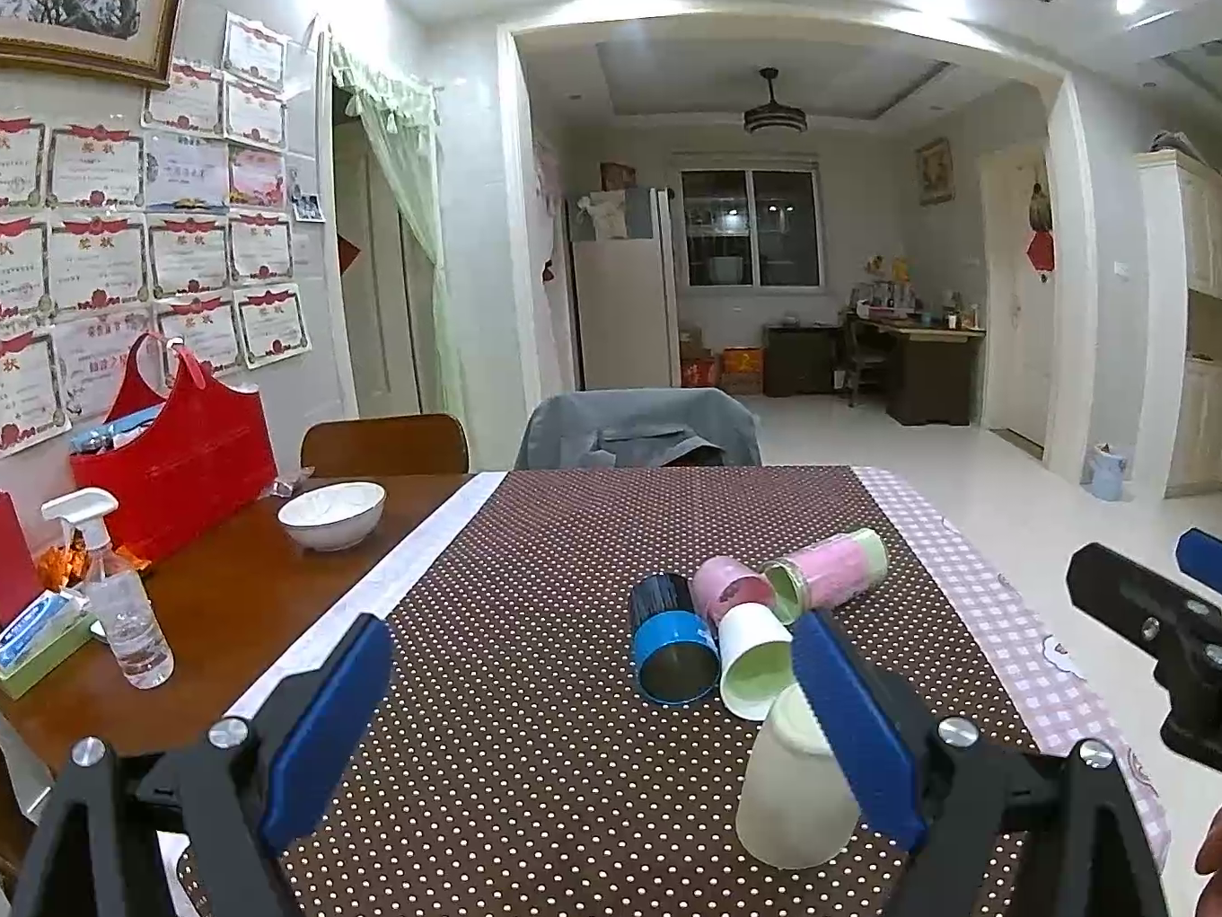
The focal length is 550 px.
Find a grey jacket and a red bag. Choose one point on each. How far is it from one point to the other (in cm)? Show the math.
Grey jacket: pixel (639, 429), depth ≈ 115.9 cm
Red bag: pixel (177, 461), depth ≈ 74.4 cm
Gap across the image ≈ 80.2 cm
Depth gap = 115.9 − 74.4 = 41.5 cm
Distance = √(gap across the image² + depth gap²) = √(80.2² + 41.5²) = 90.3 cm
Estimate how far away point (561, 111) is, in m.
3.579
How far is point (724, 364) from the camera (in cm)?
454.3
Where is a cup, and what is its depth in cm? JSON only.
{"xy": [792, 793], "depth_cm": 22.9}
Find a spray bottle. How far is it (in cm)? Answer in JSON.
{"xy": [123, 604], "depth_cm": 39.3}
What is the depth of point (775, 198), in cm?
420.2
